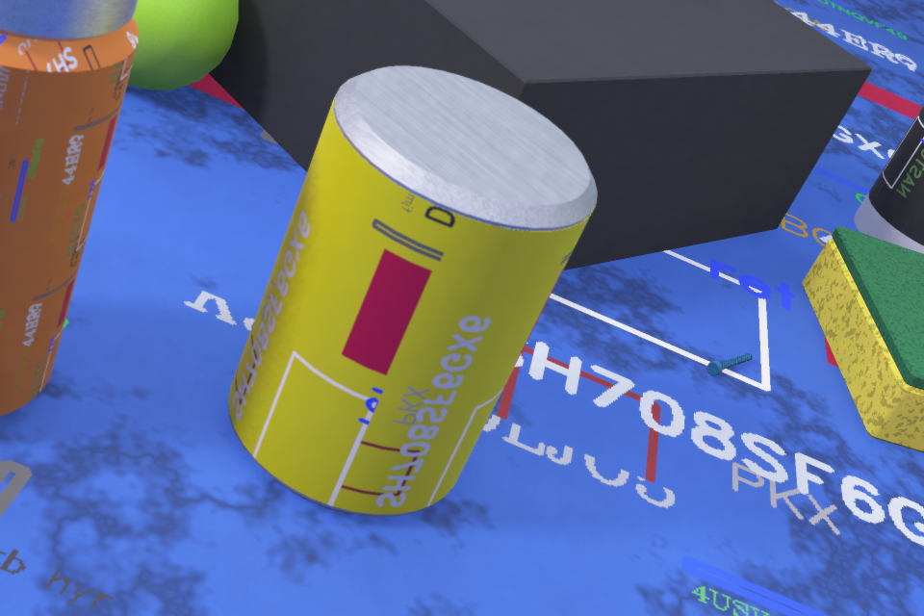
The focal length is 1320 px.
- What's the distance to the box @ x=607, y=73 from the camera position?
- 18.4 in
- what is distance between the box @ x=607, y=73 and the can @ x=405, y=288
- 6.8 in
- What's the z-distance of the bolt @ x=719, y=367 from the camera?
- 20.1 in
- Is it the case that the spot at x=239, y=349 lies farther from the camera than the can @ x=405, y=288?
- Yes
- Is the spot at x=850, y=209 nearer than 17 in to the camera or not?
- No
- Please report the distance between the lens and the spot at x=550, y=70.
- 17.7 in
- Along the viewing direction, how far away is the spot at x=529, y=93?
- 17.3 in
